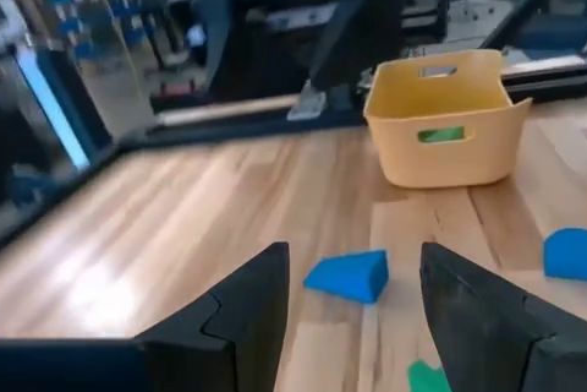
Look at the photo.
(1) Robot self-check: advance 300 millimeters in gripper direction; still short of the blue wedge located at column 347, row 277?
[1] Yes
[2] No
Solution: 2
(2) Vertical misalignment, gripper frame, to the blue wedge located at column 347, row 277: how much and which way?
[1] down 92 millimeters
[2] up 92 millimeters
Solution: 1
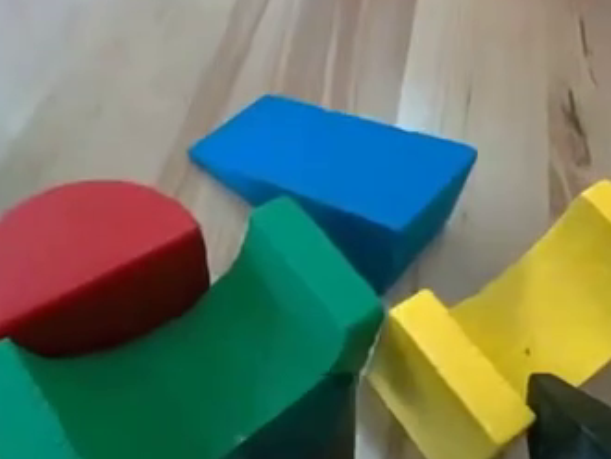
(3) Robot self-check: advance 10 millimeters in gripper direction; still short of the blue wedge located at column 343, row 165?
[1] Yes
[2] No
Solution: 1
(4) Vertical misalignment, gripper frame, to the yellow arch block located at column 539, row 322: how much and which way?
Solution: up 12 millimeters
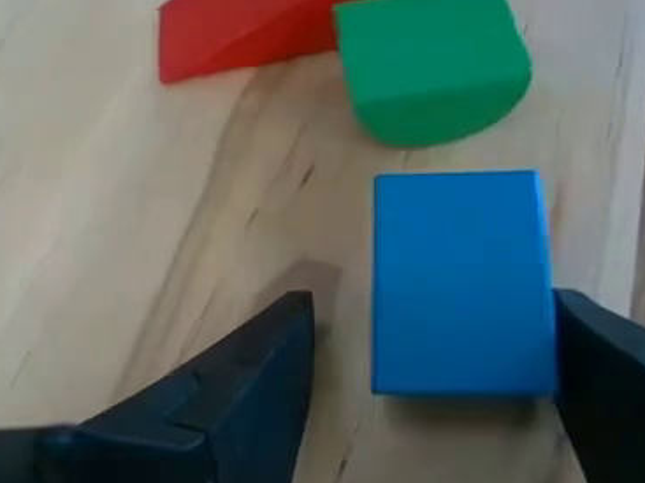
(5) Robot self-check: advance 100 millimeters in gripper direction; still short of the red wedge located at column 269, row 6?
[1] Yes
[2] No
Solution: 2
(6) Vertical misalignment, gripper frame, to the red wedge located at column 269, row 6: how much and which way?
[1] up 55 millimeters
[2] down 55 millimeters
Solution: 1
